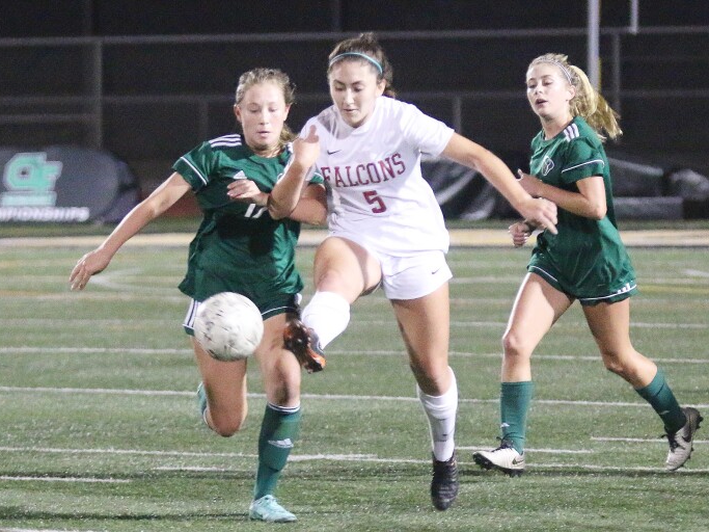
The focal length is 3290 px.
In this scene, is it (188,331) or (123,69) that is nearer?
(188,331)

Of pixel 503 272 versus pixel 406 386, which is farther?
pixel 503 272

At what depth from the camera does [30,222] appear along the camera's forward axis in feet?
192

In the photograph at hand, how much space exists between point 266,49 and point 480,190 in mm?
13921

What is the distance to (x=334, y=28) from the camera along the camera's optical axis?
242 ft

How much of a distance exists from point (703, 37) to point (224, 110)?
10.7 metres

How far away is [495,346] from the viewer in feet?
85.7

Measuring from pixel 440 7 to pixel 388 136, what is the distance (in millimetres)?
59238

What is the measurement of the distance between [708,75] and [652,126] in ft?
6.58

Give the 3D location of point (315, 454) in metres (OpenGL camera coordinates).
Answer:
(-0.20, -0.95, -16.66)

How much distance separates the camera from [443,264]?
14.1m

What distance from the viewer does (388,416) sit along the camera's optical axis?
63.0 ft

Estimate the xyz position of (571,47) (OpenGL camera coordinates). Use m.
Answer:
(4.52, 4.55, -68.55)

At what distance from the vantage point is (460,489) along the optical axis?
48.2 ft

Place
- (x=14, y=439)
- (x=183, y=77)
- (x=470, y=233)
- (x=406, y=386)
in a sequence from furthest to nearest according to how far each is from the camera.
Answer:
(x=183, y=77)
(x=470, y=233)
(x=406, y=386)
(x=14, y=439)

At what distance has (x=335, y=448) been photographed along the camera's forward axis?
17000 millimetres

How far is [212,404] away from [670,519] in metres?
2.12

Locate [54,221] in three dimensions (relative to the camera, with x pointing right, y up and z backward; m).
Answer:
(-5.33, 0.78, -58.55)

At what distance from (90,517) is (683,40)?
54.9 m

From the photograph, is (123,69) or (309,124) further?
(123,69)

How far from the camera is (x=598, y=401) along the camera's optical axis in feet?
66.2

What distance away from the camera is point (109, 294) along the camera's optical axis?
35758mm

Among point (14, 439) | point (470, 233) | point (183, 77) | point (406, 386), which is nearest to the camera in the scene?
point (14, 439)
